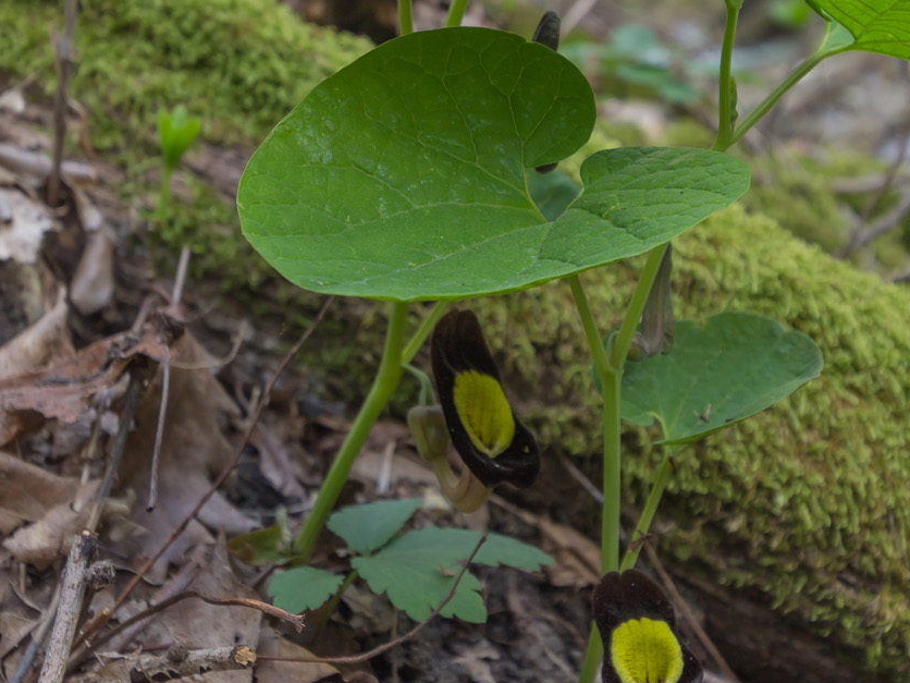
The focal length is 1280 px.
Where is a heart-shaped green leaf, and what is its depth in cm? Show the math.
Pixel: (458, 175)
Opposite edges: (240, 184), (747, 170)
Size in the image = sqrt((747 - 240)**2 + (184 - 170)**2) = 507 px
True size ~ 10.6 cm
Distance from the camera = focal length * true size / size in the image = 1280 * 10.6 / 507 = 26.8 cm
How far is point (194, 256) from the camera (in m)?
0.411
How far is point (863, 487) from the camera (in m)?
0.382
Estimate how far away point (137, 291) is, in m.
0.402
